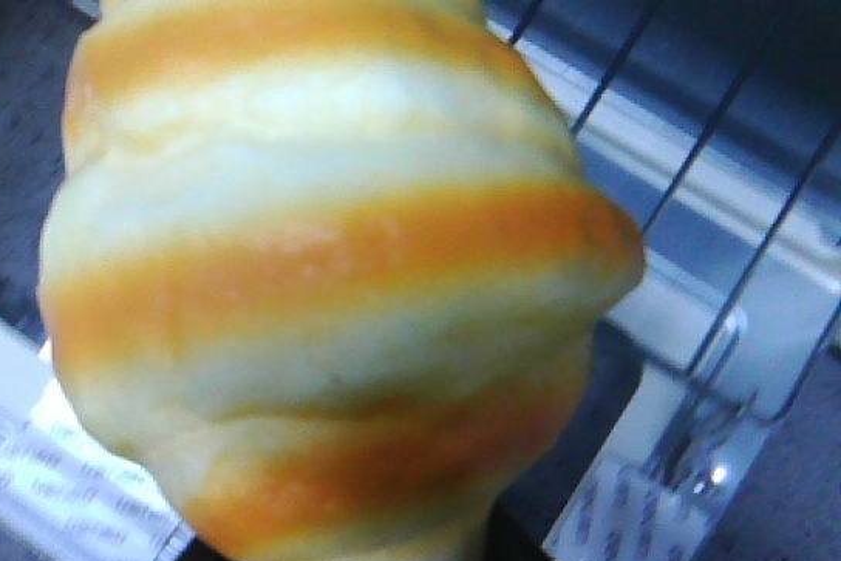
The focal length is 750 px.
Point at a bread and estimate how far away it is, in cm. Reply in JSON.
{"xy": [334, 255], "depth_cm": 7.4}
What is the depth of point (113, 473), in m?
0.19
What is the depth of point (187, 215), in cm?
7.7
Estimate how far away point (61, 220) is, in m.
0.09
